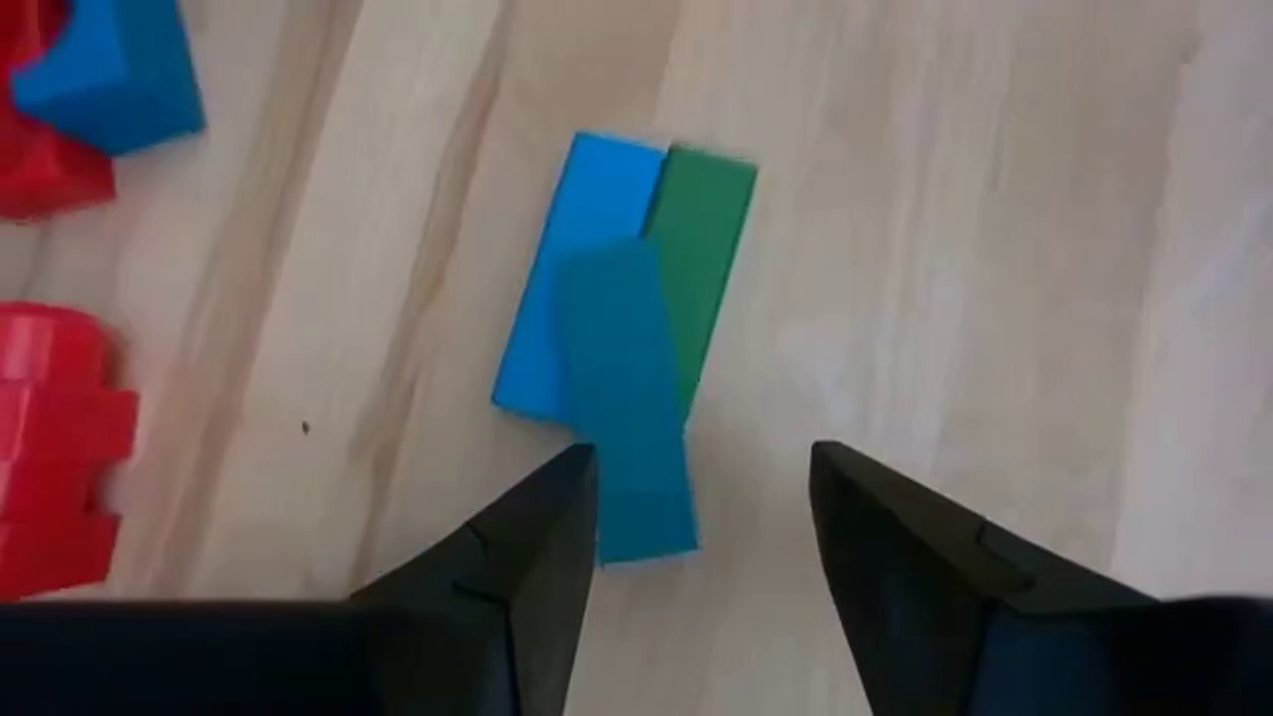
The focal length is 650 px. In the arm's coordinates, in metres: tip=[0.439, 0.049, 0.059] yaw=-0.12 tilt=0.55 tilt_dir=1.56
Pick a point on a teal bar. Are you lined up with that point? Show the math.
Teal bar: pixel (633, 426)
Going straight down, the gripper lands at: (699, 472)
Error right in the image ≈ -0.014 m
Error up in the image ≈ 0.010 m
Image right, in the arm's axes = (cos(yaw), sin(yaw)) = (cos(-0.12), sin(-0.12)) = (0.993, -0.120)
Image up, in the arm's axes = (-sin(yaw), cos(yaw)) = (0.120, 0.993)
Move = error right · image right + error up · image up = -0.014 · (0.993, -0.120) + 0.010 · (0.120, 0.993) = (-0.013, 0.012) m
New position = tip + move = (0.439, 0.049) + (-0.013, 0.012) = (0.426, 0.061) m
Distance to move = √((-0.013)² + 0.012²) = 0.018 m
Lined up (within 0.02 m)? 0.018 < 0.02, so yes
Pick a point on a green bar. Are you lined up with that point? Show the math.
Green bar: pixel (707, 229)
Going straight down, the gripper lands at: (699, 472)
Error right in the image ≈ 0.003 m
Error up in the image ≈ 0.061 m
Image right, in the arm's axes = (cos(yaw), sin(yaw)) = (cos(-0.12), sin(-0.12)) = (0.993, -0.120)
Image up, in the arm's axes = (-sin(yaw), cos(yaw)) = (0.120, 0.993)
Move = error right · image right + error up · image up = 0.003 · (0.993, -0.120) + 0.061 · (0.120, 0.993) = (0.010, 0.060) m
New position = tip + move = (0.439, 0.049) + (0.010, 0.060) = (0.449, 0.109) m
Distance to move = √(0.010² + 0.060²) = 0.061 m
Lined up (within 0.02 m)? 0.061 ≥ 0.02, so no
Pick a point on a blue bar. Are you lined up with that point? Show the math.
Blue bar: pixel (579, 261)
Going straight down, the gripper lands at: (699, 472)
Error right in the image ≈ -0.027 m
Error up in the image ≈ 0.048 m
Image right, in the arm's axes = (cos(yaw), sin(yaw)) = (cos(-0.12), sin(-0.12)) = (0.993, -0.120)
Image up, in the arm's axes = (-sin(yaw), cos(yaw)) = (0.120, 0.993)
Move = error right · image right + error up · image up = -0.027 · (0.993, -0.120) + 0.048 · (0.120, 0.993) = (-0.021, 0.051) m
New position = tip + move = (0.439, 0.049) + (-0.021, 0.051) = (0.418, 0.100) m
Distance to move = √((-0.021)² + 0.051²) = 0.055 m
Lined up (within 0.02 m)? 0.055 ≥ 0.02, so no
